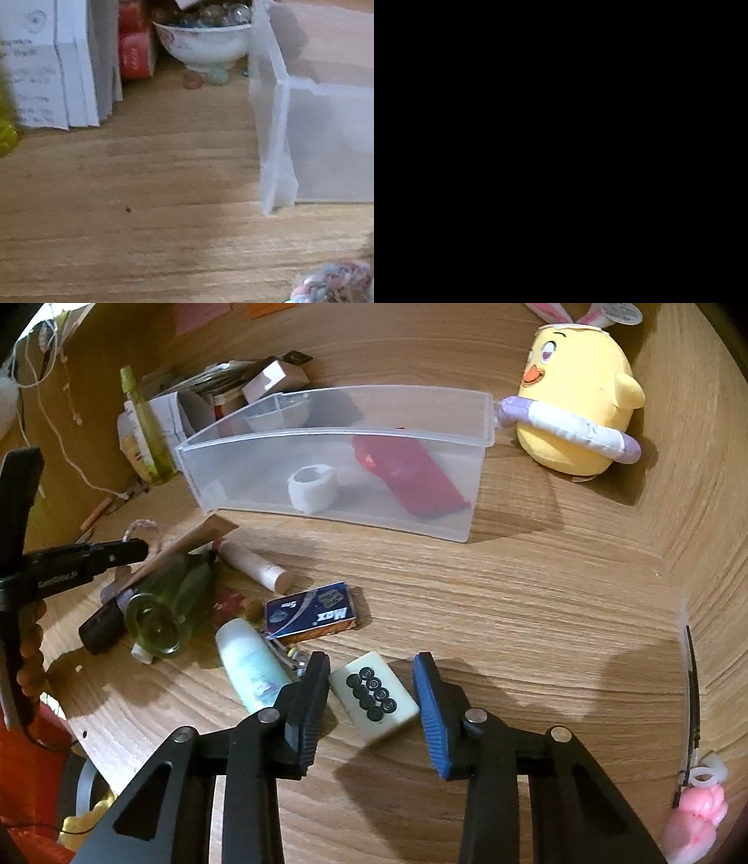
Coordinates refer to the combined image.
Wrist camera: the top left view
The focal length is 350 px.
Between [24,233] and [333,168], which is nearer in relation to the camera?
[333,168]

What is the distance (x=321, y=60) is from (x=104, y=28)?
0.180 meters

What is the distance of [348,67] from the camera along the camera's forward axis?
0.285 metres

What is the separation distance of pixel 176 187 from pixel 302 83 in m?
0.101

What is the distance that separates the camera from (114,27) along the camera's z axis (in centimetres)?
26.4

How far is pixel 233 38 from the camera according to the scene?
0.285 meters

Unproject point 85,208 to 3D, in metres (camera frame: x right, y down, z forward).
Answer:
(-0.060, 0.031, 0.200)

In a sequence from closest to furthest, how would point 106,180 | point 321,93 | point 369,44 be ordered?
point 321,93 → point 106,180 → point 369,44

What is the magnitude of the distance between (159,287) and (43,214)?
0.093 meters

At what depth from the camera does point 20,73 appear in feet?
0.804

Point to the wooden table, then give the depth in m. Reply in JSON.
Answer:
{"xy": [48, 271], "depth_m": 0.166}

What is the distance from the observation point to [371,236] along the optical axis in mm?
164

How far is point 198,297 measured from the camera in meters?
0.147

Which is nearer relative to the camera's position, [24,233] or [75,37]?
[24,233]

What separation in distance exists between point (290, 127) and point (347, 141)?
1.19 inches

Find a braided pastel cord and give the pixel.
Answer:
[323,300]

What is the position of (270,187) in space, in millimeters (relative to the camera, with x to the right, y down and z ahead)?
(42, 18, 174)

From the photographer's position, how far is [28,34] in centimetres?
22.5

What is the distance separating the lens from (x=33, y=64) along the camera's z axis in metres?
0.238
